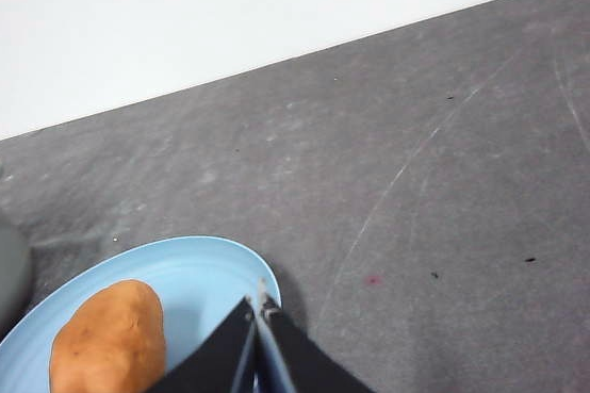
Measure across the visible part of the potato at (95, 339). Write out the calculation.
Actual size ≈ 5.8 cm
Opposite edges: (54, 339), (164, 339)
Size in pixels = 164 - 54 = 110 px
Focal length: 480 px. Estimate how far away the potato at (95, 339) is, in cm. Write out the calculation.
Distance = focal length * actual size / size in pixels = 480 * 5.8 / 110 = 25.3 cm
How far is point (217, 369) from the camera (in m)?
0.088
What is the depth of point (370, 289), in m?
0.297
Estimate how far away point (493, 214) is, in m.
0.316
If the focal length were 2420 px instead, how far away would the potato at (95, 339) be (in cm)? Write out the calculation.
Distance = focal length * actual size / size in pixels = 2420 * 5.8 / 110 = 127.6 cm
